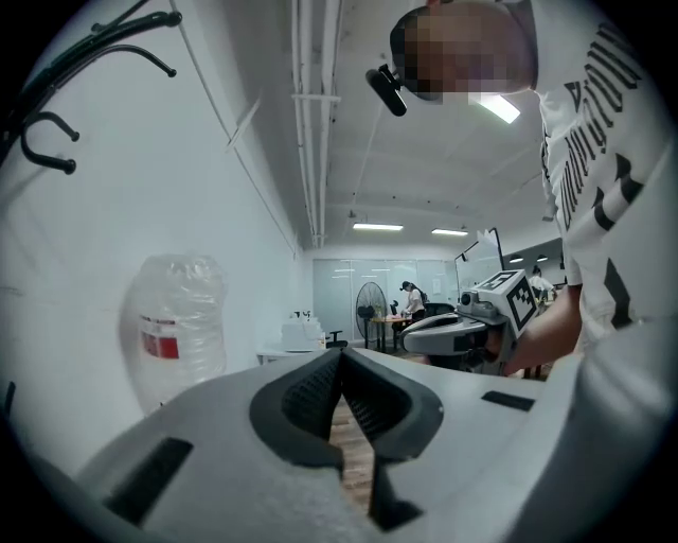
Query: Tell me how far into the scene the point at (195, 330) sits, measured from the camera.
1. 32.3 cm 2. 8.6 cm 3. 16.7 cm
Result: 1. 32.3 cm
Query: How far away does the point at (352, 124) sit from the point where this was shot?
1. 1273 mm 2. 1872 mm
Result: 2. 1872 mm
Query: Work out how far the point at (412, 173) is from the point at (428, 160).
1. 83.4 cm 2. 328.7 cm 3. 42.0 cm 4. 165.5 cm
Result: 3. 42.0 cm
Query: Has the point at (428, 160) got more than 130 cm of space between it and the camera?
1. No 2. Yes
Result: 2. Yes
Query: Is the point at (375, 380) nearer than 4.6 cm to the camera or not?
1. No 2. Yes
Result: 1. No
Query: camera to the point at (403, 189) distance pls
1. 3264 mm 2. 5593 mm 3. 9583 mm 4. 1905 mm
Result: 1. 3264 mm
